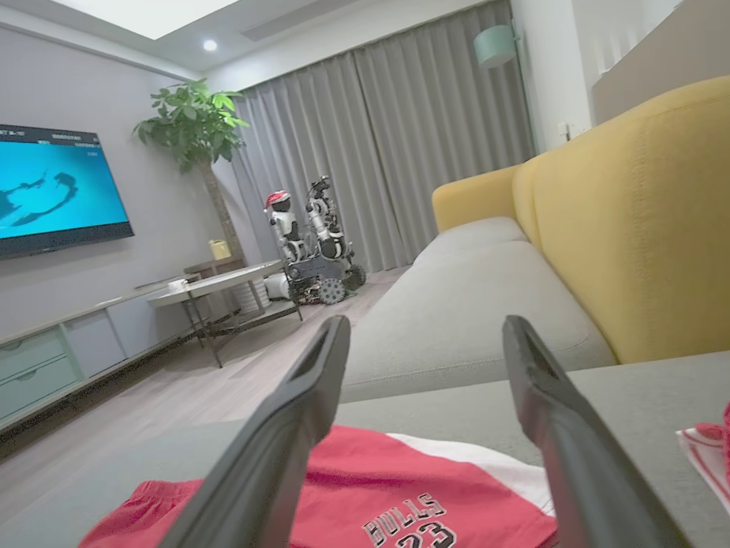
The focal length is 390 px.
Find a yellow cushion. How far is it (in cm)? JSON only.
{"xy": [698, 217], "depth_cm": 49.3}
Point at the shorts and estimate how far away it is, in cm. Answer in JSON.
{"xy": [406, 493], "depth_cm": 30.7}
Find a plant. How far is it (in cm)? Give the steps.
Position in the image: (192, 121)
Edges: (175, 160), (211, 91)
Size in the image = sqrt((211 - 175)^2 + (160 - 91)^2) = 78 px
Real size ≈ 65.1 cm
Depth = focal length * real size / size in the image = 390 * 65.1 / 78 = 325.5 cm
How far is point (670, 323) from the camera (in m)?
0.544
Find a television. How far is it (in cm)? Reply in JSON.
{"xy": [11, 193], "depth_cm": 202.8}
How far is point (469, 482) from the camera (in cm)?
29.7
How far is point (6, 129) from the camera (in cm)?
203.9
